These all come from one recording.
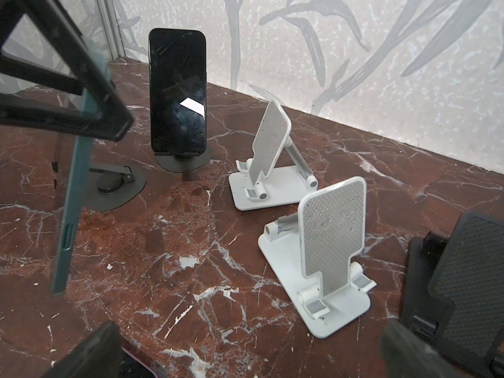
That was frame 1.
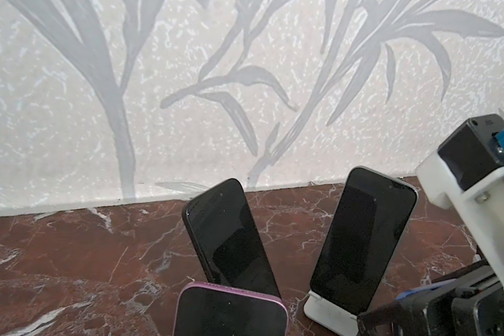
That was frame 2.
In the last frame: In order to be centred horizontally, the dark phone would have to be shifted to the left.
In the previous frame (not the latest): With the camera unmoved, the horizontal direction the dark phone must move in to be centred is right.
